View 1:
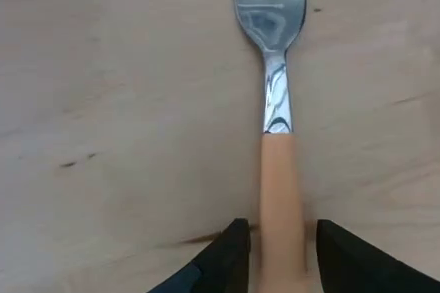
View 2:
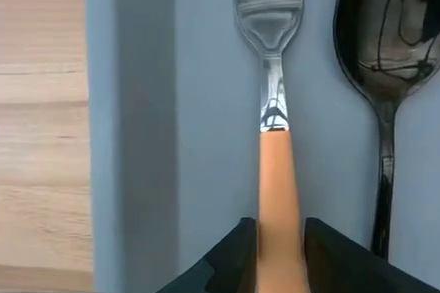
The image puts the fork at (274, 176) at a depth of 11 cm.
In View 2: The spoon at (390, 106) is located 6 cm from the end effector's fingertips.
